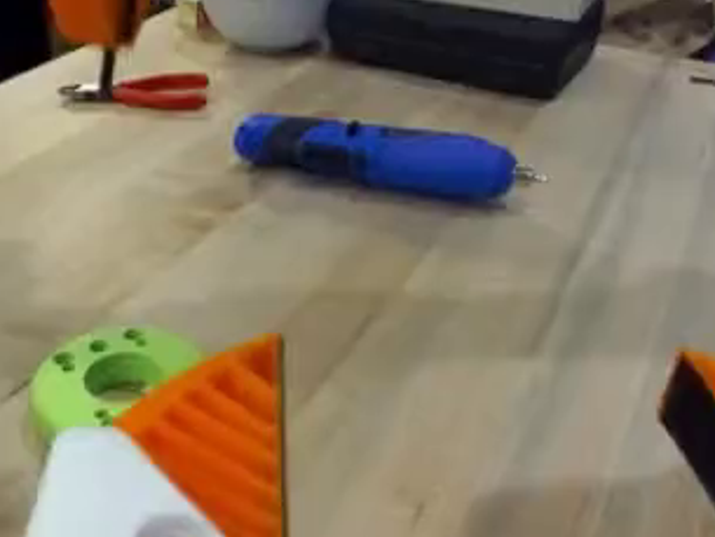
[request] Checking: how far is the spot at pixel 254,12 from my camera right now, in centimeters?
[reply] 83.6 cm
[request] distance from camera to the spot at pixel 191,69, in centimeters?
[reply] 84.3 cm
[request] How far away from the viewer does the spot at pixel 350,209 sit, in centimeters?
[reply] 61.2 cm
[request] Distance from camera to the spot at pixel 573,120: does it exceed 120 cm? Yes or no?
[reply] no
